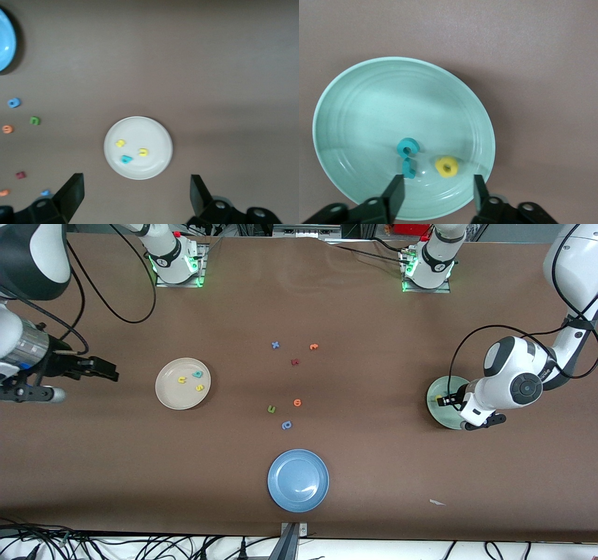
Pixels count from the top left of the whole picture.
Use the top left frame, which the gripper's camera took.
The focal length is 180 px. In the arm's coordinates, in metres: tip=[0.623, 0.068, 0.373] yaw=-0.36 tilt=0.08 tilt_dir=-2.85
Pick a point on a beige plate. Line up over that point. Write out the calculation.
Beige plate: at (140, 131)
Where the gripper would land: (153, 112)
Error right in the image ~ -0.040 m
Error up in the image ~ -0.056 m
Image right, in the arm's axes = (cos(yaw), sin(yaw)) = (cos(-0.36), sin(-0.36)) = (0.936, -0.352)
Image up, in the arm's axes = (-sin(yaw), cos(yaw)) = (0.352, 0.936)
Move = error right * image right + error up * image up = -0.040 * (0.936, -0.352) + (-0.056) * (0.352, 0.936) = (-0.057, -0.038) m
New position = tip + move = (0.623, 0.068) + (-0.057, -0.038) = (0.566, 0.030) m
Distance to move = sqrt((-0.057)**2 + (-0.038)**2) = 0.069 m
Already lined up (within 0.02 m)? 0.069 >= 0.02, so no
